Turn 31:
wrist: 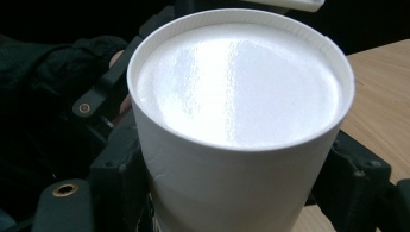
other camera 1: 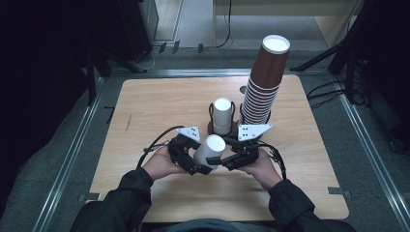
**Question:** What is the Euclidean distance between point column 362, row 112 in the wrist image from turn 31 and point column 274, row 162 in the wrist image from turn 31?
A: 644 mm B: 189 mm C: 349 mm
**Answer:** C

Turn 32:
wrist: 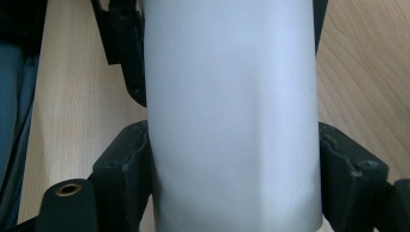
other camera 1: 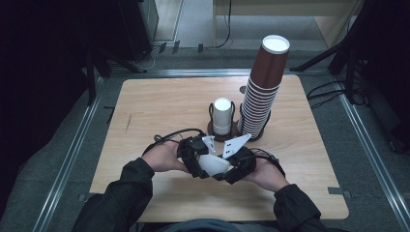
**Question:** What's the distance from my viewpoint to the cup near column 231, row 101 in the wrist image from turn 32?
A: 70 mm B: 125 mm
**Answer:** A

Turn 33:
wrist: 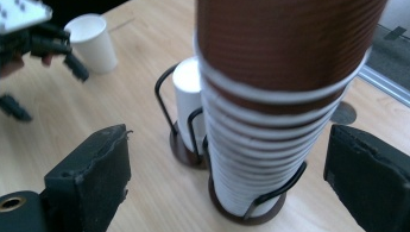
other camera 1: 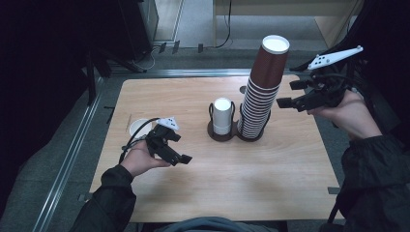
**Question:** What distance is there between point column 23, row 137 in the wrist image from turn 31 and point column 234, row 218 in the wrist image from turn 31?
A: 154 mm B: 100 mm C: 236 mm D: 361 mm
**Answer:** D

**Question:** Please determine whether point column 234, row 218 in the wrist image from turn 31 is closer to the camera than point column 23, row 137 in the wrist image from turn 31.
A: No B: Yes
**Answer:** B

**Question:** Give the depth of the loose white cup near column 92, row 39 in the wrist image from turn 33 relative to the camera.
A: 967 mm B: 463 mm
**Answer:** B

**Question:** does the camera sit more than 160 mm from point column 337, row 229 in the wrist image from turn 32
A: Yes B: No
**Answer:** B

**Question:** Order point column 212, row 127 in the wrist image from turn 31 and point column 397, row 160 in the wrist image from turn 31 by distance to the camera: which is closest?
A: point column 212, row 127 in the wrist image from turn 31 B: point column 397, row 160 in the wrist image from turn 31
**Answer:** A

